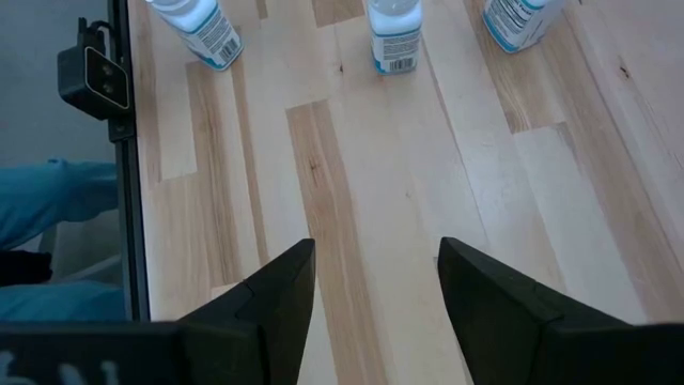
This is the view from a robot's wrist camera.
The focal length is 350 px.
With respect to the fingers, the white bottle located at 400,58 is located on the right.
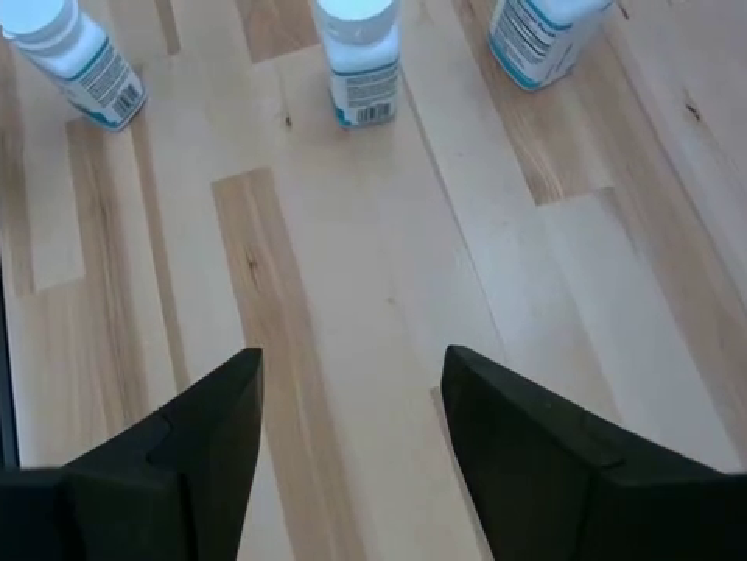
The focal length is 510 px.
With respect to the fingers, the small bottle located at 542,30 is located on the right.
